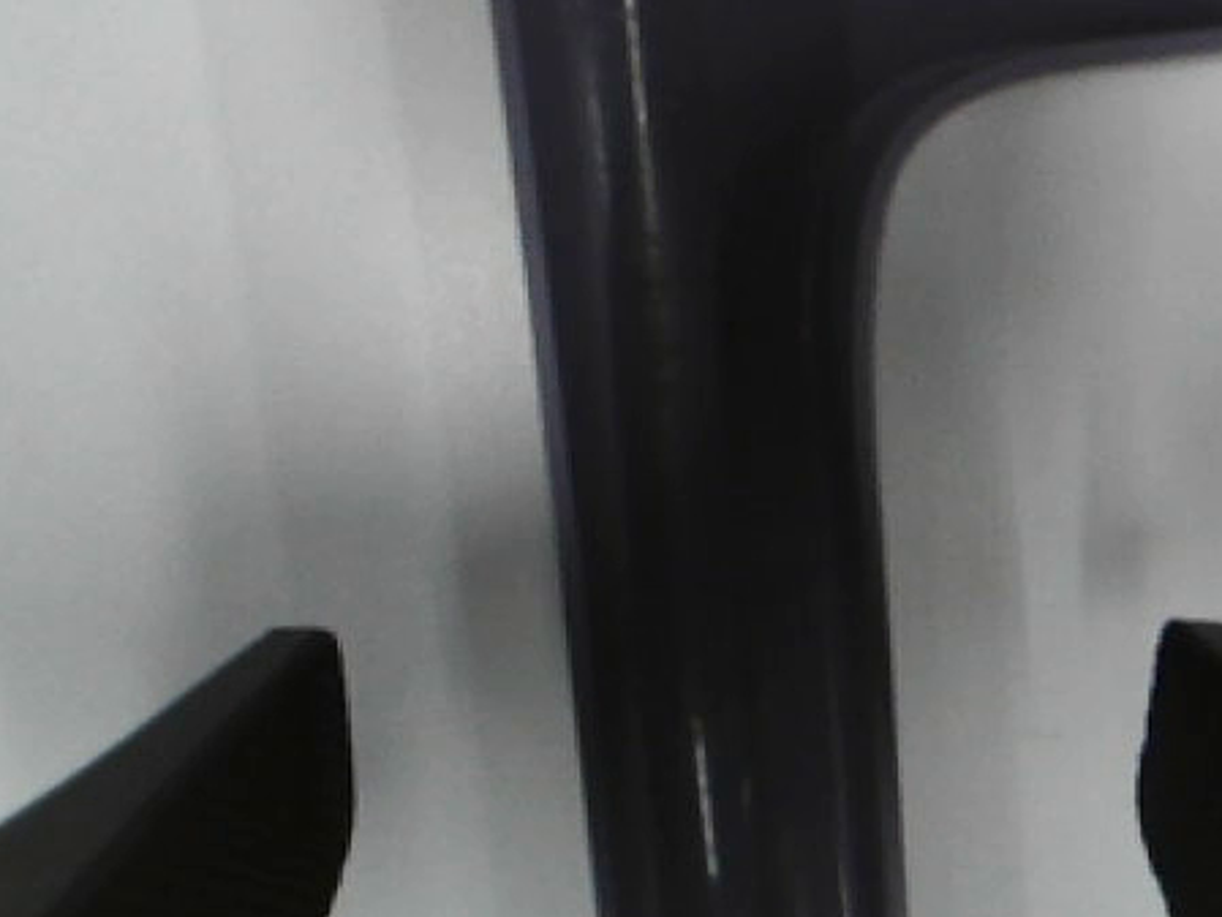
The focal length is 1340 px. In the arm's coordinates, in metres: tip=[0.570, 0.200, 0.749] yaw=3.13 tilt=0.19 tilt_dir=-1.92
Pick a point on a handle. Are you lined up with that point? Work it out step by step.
Handle: pixel (698, 455)
Where the gripper would land: (731, 644)
Gap right in the picture ≈ -0.003 m
Gap up in the picture ≈ 0.020 m
Picture right, in the arm's axes = (cos(yaw), sin(yaw)) = (cos(3.13), sin(3.13)) = (-1.000, 0.012)
Picture up, in the arm's axes = (-sin(yaw), cos(yaw)) = (-0.012, -1.000)
Move = gap right × picture right + gap up × picture up = -0.003 × (-1.000, 0.012) + 0.020 × (-0.012, -1.000) = (0.003, -0.020) m
Goal = tip + move = (0.570, 0.200) + (0.003, -0.020) = (0.573, 0.180) m
Length of the move = √(0.003² + (-0.020)²) = 0.02022 m
Lined up (within 0.02 m)? 0.02022 ≥ 0.02, so no
